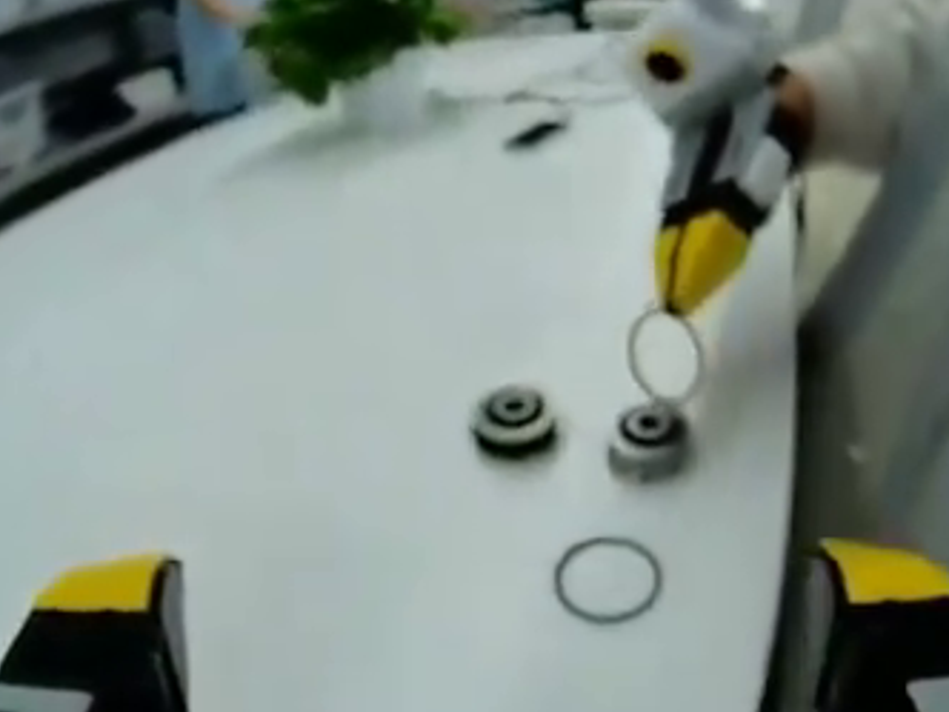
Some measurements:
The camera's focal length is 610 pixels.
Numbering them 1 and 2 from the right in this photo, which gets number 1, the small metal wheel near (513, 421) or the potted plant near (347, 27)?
the small metal wheel
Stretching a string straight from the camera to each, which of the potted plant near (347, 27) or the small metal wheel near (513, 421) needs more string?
the potted plant
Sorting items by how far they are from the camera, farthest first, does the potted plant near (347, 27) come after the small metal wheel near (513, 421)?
no
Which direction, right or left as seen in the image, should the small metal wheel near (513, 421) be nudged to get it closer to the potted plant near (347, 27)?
left
